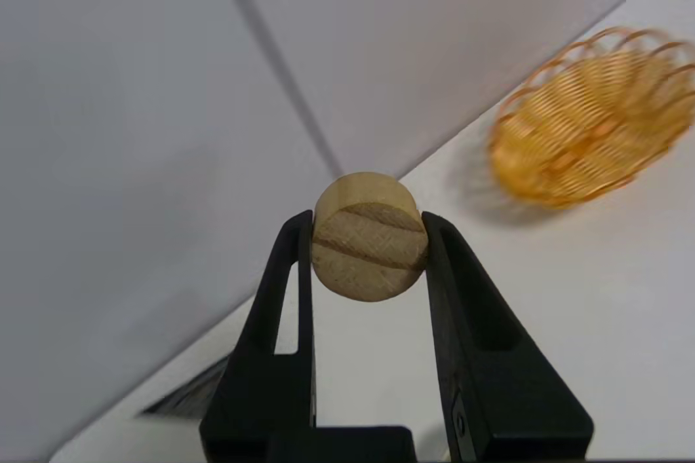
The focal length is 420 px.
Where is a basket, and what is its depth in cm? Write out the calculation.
Position in the image: (596, 116)
Edge pixels: (552, 59), (641, 168)
Size in pixels = sqrt((641 - 552)**2 + (168 - 59)**2) = 141 px
True size ~ 11.9 cm
Distance = focal length * true size / size in pixels = 420 * 11.9 / 141 = 35.4 cm
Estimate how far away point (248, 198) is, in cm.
32.2
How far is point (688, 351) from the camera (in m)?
0.292
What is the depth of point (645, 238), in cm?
32.9
